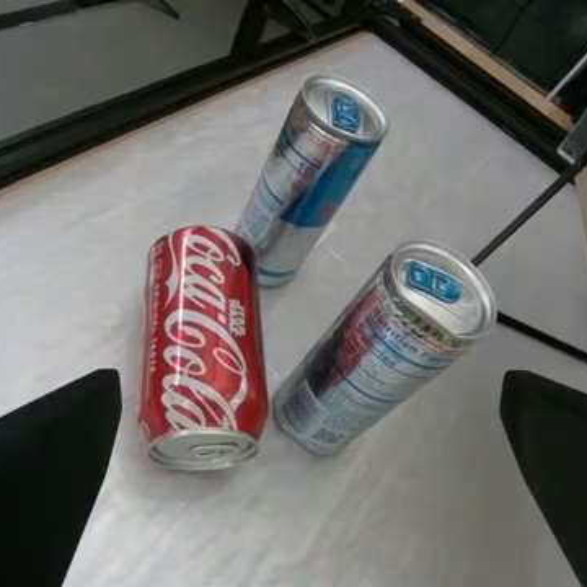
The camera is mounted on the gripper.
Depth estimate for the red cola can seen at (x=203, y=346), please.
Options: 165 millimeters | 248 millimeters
248 millimeters
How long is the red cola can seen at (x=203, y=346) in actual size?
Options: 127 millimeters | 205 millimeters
127 millimeters
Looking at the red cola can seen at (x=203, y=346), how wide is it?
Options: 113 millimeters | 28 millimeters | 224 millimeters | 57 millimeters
57 millimeters
